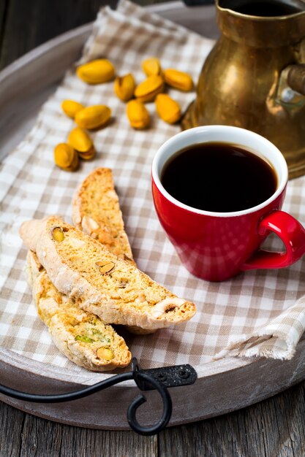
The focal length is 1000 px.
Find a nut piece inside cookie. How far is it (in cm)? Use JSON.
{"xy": [166, 306], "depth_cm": 48.9}
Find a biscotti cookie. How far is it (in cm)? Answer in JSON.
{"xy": [102, 277], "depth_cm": 50.2}
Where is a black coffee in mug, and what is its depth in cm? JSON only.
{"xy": [219, 177], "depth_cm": 51.6}
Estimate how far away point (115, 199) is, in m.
0.564
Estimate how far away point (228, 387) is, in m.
0.480
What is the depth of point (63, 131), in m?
0.621
